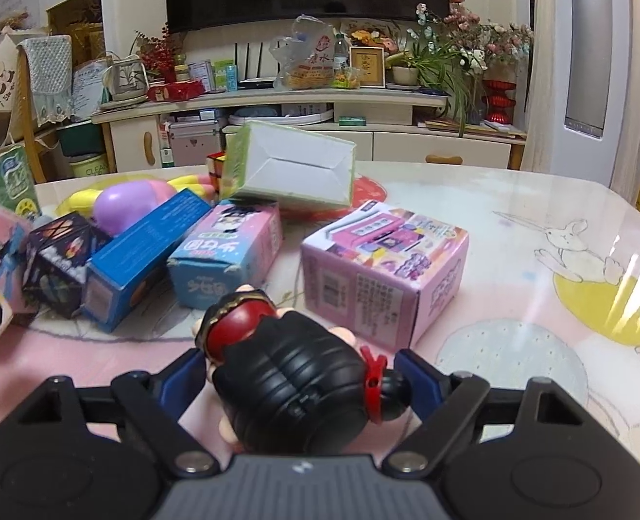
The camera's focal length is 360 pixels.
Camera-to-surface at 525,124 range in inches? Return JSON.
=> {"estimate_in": 46.0}
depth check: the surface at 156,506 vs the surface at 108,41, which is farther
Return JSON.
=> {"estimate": "surface at 108,41"}
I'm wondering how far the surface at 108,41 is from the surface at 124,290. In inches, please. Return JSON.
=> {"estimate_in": 68.3}
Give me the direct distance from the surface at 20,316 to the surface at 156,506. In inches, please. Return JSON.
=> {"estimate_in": 9.6}
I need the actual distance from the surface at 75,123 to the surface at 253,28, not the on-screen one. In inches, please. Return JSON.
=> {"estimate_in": 34.7}
